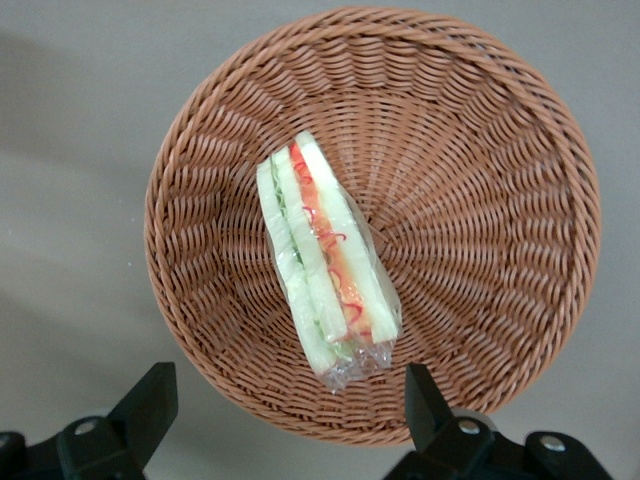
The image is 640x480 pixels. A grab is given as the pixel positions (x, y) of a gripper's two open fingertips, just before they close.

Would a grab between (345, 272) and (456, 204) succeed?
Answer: No

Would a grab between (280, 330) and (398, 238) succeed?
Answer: Yes

